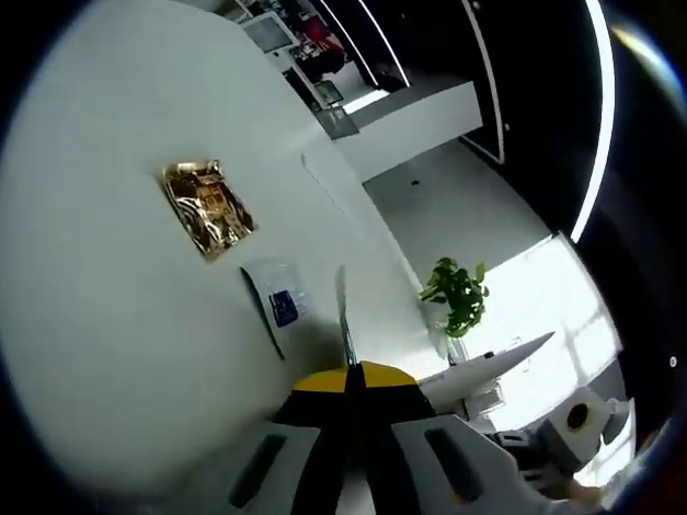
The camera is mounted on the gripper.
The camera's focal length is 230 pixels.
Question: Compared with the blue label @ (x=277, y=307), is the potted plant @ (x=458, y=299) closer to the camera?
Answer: no

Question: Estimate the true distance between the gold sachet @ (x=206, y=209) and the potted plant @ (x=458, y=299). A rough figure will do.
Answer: 1.00 meters

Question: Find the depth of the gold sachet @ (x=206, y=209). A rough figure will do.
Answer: 0.12 meters

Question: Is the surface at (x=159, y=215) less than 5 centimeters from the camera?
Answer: no

